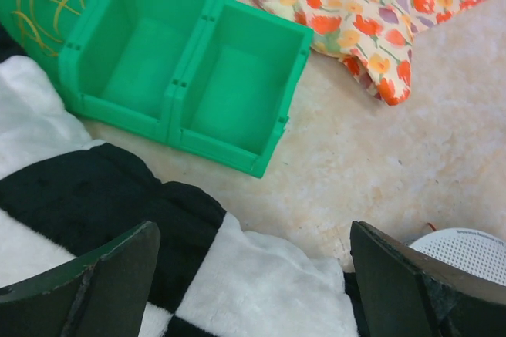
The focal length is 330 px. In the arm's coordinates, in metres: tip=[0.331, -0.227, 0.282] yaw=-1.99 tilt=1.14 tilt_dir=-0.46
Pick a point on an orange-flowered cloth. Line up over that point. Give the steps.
Orange-flowered cloth: pixel (366, 30)
Where the gripper would land: (240, 251)
Error right in the picture ≈ 0.159 m
Error up in the picture ≈ 0.283 m
Picture right, in the arm's axes = (cos(yaw), sin(yaw)) = (cos(-1.99), sin(-1.99)) = (-0.407, -0.913)
Picture up, in the arm's axes = (-sin(yaw), cos(yaw)) = (0.913, -0.407)
Move = error right × picture right + error up × picture up = 0.159 × (-0.407, -0.913) + 0.283 × (0.913, -0.407) = (0.194, -0.260) m
Goal = tip + move = (0.331, -0.227) + (0.194, -0.260) = (0.525, -0.487) m
Length of the move = √(0.194² + (-0.260)²) = 0.324 m
Lined up already (within 0.02 m)? 0.324 ≥ 0.02, so no
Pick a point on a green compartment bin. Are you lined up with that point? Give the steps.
Green compartment bin: pixel (177, 69)
Where the gripper would land: (240, 251)
Error right in the picture ≈ -0.070 m
Error up in the picture ≈ 0.198 m
Picture right, in the arm's axes = (cos(yaw), sin(yaw)) = (cos(-1.99), sin(-1.99)) = (-0.407, -0.913)
Picture up, in the arm's axes = (-sin(yaw), cos(yaw)) = (0.913, -0.407)
Move = error right × picture right + error up × picture up = -0.070 × (-0.407, -0.913) + 0.198 × (0.913, -0.407) = (0.209, -0.017) m
Goal = tip + move = (0.331, -0.227) + (0.209, -0.017) = (0.540, -0.244) m
Length of the move = √(0.209² + (-0.017)²) = 0.210 m
Lined up (within 0.02 m)? 0.210 ≥ 0.02, so no
